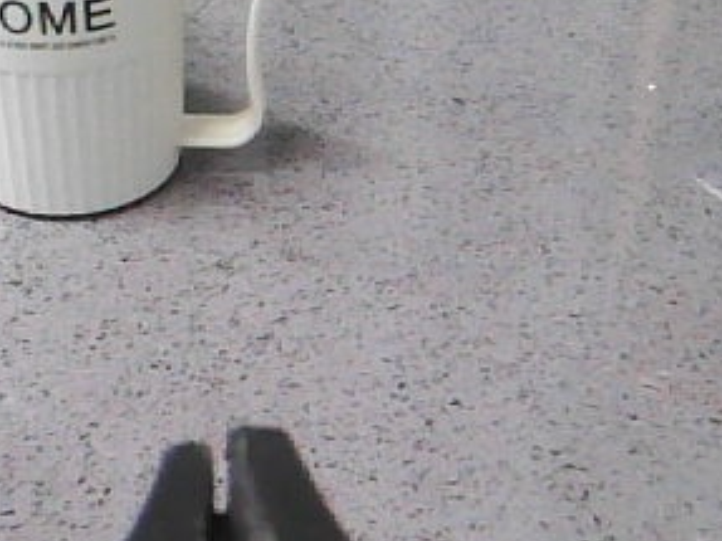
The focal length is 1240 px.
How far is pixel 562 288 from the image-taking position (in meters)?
0.38

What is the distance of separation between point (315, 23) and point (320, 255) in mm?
161

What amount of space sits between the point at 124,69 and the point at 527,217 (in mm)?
139

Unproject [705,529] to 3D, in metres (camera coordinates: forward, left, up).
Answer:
(0.312, -0.080, -0.061)

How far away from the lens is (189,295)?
36.7cm

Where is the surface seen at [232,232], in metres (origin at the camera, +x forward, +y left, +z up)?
(0.394, 0.041, 0.012)

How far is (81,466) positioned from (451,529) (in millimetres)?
92

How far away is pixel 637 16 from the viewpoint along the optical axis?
535 mm

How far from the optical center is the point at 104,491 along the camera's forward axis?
0.999ft

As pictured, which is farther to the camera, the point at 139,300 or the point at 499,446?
the point at 139,300

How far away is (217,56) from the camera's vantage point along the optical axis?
1.590 ft

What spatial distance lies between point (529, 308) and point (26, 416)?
149 mm

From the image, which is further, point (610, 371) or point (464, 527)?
point (610, 371)

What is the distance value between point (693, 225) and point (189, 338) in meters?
0.17

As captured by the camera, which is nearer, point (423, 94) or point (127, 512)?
point (127, 512)

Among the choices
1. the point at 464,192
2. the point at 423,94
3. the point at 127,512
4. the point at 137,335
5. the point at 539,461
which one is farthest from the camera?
the point at 423,94

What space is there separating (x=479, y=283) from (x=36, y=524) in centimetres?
15.3

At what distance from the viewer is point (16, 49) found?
35.0cm

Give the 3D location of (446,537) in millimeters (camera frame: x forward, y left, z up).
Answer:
(303, -20, -63)

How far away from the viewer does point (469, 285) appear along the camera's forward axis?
1.246 feet

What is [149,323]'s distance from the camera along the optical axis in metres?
0.35

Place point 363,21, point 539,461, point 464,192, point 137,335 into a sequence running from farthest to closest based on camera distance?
point 363,21 > point 464,192 > point 137,335 > point 539,461

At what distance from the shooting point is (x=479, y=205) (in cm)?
41.4
